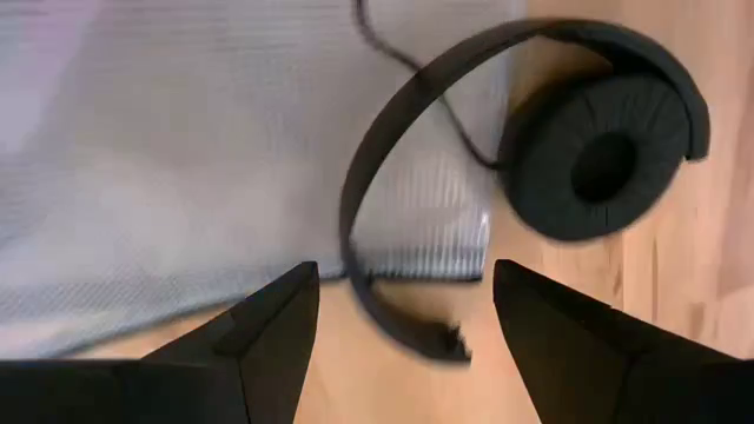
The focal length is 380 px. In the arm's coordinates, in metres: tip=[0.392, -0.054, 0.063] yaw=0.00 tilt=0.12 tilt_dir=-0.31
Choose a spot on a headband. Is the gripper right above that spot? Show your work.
Headband: pixel (377, 153)
Where the gripper would land: (381, 197)
Gap right in the picture ≈ -0.003 m
Gap up in the picture ≈ 0.022 m
Picture right, in the arm's axes = (cos(yaw), sin(yaw)) = (cos(0.00), sin(0.00)) = (1.000, 0.000)
Picture up, in the arm's axes = (-sin(yaw), cos(yaw)) = (0.000, 1.000)
Move = gap right × picture right + gap up × picture up = -0.003 × (1.000, 0.000) + 0.022 × (0.000, 1.000) = (-0.003, 0.022) m
Target = tip + move = (0.392, -0.054) + (-0.003, 0.022) = (0.389, -0.032) m
Length of the move = √((-0.003)² + 0.022²) = 0.022 m
Lined up (within 0.02 m)? 0.022 ≥ 0.02, so no
